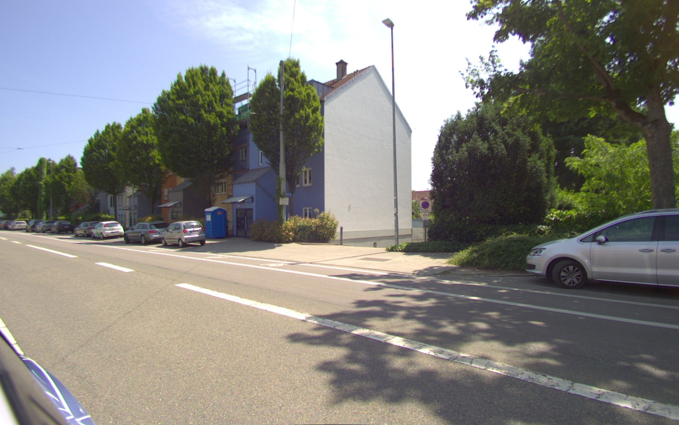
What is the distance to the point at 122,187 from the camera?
1664 inches

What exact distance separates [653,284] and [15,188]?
85274mm

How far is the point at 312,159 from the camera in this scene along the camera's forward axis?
24511mm

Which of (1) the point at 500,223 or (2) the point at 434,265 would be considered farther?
(1) the point at 500,223

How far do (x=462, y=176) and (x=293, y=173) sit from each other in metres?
10.6

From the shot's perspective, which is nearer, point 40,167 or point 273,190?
point 273,190

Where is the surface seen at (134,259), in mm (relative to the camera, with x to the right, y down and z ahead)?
(-7725, 1786, 13615)

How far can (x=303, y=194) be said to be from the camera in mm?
25086

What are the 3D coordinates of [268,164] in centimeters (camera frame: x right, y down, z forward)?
(-433, -297, 2308)

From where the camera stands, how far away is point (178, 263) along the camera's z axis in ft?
40.0

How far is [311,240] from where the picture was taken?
22363mm

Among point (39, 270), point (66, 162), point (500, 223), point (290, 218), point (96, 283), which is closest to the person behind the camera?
point (96, 283)

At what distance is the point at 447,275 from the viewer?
9.85 meters

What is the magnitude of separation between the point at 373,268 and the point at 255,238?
12.6 meters

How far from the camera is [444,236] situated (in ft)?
53.2

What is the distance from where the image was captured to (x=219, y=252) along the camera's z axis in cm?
1833

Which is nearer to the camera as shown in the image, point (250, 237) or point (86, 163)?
point (250, 237)

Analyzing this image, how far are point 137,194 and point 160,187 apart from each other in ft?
20.6

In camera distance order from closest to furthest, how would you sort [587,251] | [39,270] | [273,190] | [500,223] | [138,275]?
[587,251] < [138,275] < [39,270] < [500,223] < [273,190]

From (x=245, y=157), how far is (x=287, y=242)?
39.6ft

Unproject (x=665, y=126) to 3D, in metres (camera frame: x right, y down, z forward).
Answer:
(8.49, -2.10, 9.05)

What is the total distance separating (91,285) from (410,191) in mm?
27503

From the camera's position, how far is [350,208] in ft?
84.7
